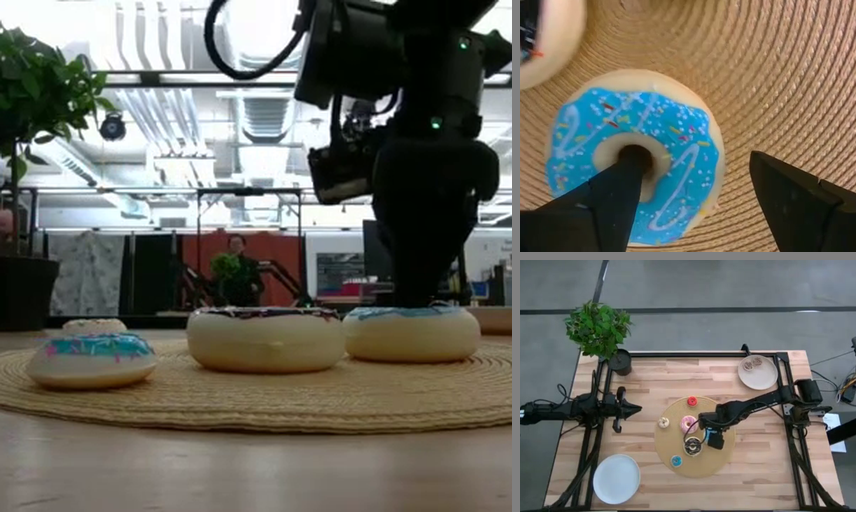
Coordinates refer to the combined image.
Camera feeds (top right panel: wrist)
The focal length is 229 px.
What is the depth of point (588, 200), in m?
0.062
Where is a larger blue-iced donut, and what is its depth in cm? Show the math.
Location: (666, 126)
Edge pixels: (563, 105), (715, 203)
Span in pixels = √((715 - 563)² + (203 - 105)²) = 181 px
Real span ≈ 7.4 cm
Distance = focal length · real span / span in pixels = 229 · 7.4 / 181 = 9.4 cm
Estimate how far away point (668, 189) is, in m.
0.092
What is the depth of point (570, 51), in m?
0.100
